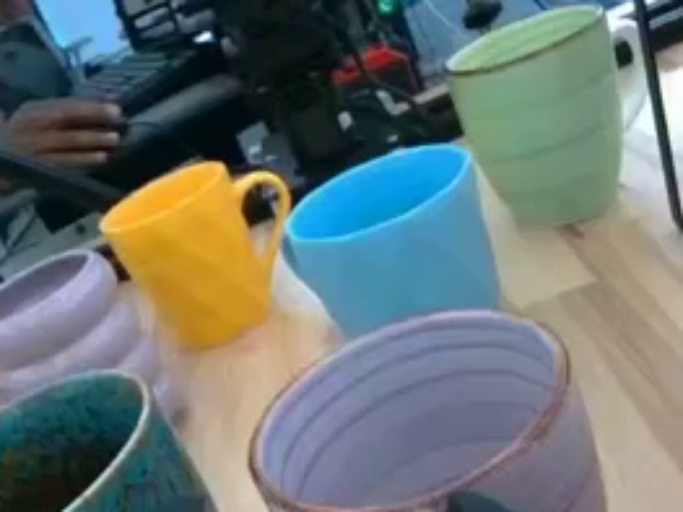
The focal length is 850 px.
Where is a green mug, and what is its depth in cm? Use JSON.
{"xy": [549, 102], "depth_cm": 44.3}
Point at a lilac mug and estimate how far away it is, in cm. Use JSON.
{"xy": [437, 411], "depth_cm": 25.5}
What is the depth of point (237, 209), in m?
0.54
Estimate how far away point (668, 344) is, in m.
0.36
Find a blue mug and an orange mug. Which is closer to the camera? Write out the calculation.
Blue mug: pixel (385, 232), depth ≈ 34.7 cm
Orange mug: pixel (177, 232), depth ≈ 51.4 cm
Compare the depths: 34.7 < 51.4
Answer: blue mug
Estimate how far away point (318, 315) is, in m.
0.53
